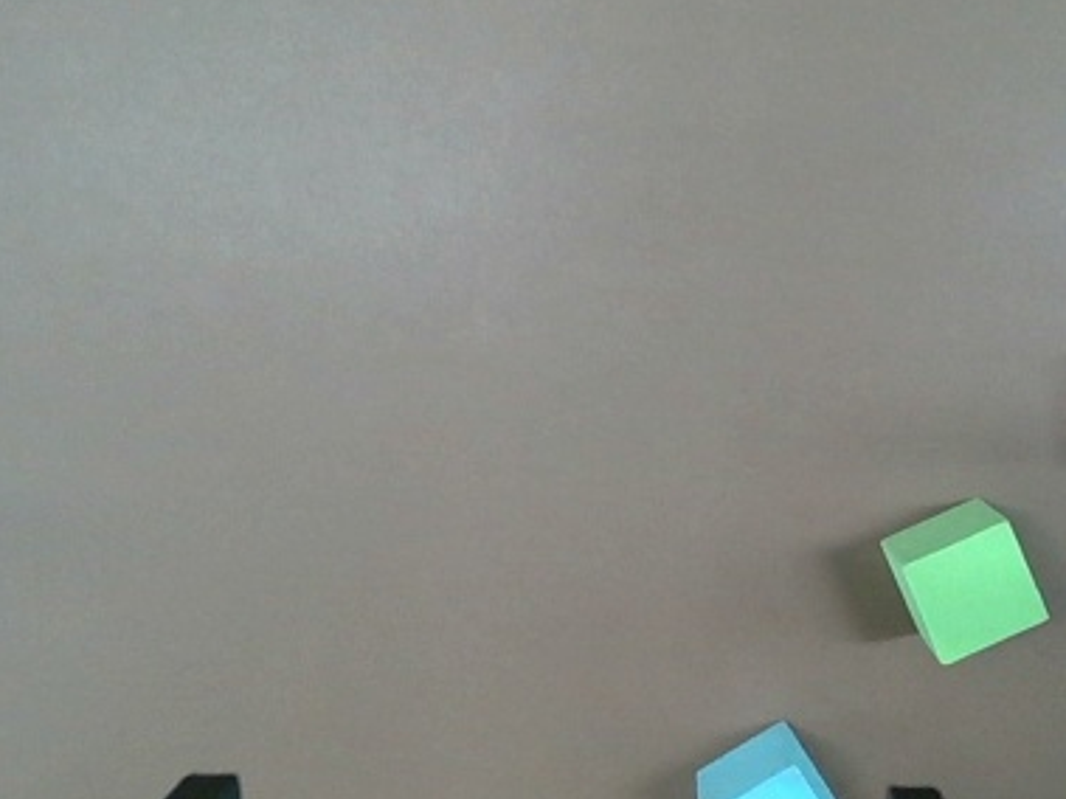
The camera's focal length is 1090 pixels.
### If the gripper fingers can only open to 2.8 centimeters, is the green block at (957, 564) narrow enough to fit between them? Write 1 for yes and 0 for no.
0

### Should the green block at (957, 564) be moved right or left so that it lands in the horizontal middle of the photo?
left

